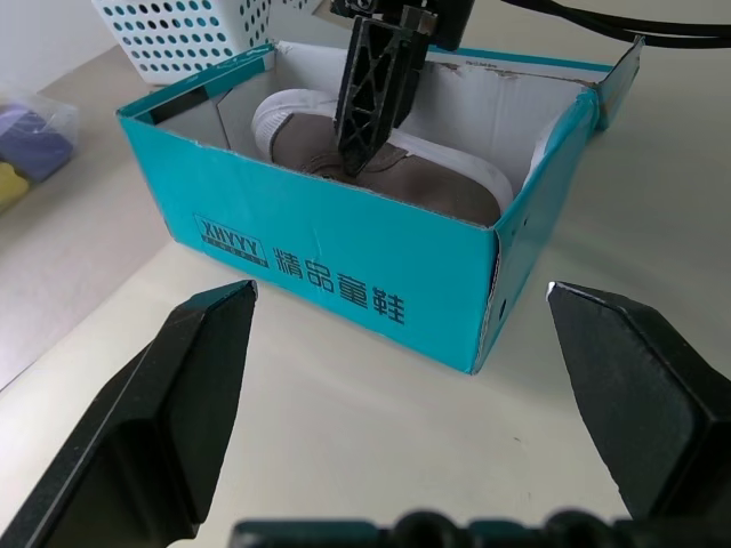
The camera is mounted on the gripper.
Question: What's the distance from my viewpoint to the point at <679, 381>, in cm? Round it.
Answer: 6

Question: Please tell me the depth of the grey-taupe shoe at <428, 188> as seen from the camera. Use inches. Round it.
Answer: 9

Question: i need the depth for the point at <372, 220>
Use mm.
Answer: 179

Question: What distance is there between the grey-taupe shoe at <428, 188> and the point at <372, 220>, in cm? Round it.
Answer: 6

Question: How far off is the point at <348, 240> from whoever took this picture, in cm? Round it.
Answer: 20

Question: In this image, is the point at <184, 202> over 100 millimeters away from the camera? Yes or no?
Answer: yes

